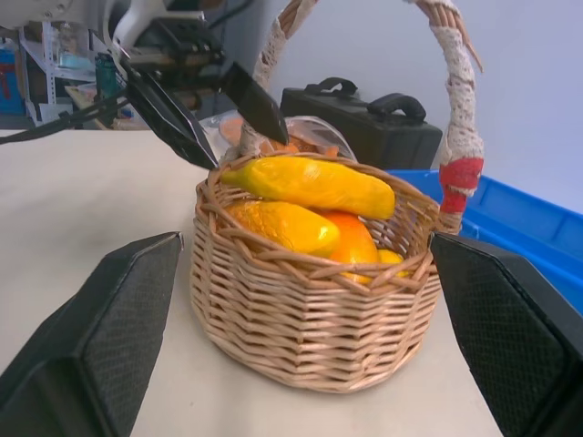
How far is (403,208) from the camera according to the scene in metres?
0.34

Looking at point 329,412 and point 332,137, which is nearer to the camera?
point 329,412

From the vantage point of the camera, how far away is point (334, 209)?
28.2cm

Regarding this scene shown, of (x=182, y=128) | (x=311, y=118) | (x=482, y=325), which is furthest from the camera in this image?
(x=311, y=118)

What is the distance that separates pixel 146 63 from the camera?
8.43 inches

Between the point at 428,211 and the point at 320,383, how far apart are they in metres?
0.17

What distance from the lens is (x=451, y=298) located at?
89 mm

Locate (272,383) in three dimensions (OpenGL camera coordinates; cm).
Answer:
(-1.0, -11.3, -24.1)

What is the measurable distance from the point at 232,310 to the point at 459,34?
8.30 inches

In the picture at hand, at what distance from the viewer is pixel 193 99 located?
0.829 feet

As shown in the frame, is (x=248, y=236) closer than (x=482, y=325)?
No

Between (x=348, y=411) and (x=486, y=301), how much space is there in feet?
0.63

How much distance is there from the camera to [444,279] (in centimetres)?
9.4

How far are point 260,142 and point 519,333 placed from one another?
0.902ft

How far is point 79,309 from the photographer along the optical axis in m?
0.06

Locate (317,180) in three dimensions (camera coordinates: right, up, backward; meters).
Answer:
(0.021, 0.026, -0.263)

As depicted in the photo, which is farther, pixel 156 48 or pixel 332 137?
pixel 332 137

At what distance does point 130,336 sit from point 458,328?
0.07m

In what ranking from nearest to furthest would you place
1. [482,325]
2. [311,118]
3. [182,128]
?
[482,325]
[182,128]
[311,118]

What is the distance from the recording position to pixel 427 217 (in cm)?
31.2

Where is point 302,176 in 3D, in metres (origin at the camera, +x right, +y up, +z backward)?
(0.010, 0.029, -0.259)

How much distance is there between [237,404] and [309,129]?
1.326ft

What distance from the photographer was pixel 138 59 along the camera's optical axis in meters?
0.21
